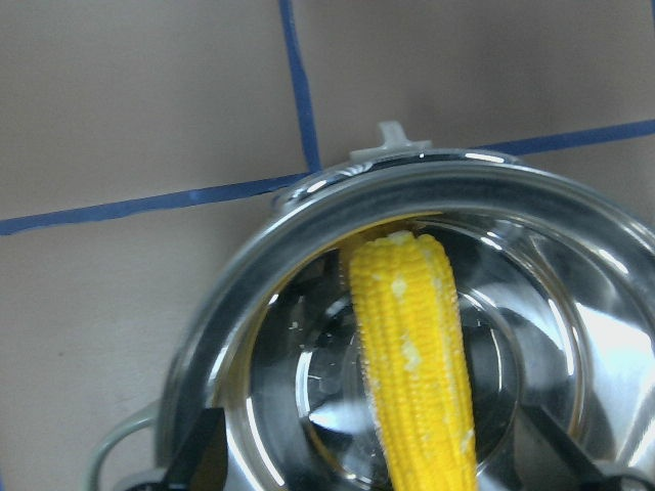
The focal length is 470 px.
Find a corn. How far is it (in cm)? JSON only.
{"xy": [403, 291], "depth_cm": 21.9}
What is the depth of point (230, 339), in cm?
18.5
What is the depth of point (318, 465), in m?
0.267
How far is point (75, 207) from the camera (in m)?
0.302
